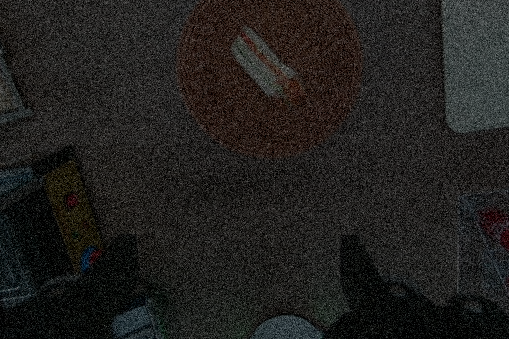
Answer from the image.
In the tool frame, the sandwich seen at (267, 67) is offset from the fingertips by 1.4 centimetres right, 8.4 centimetres up and 35.2 centimetres forward.
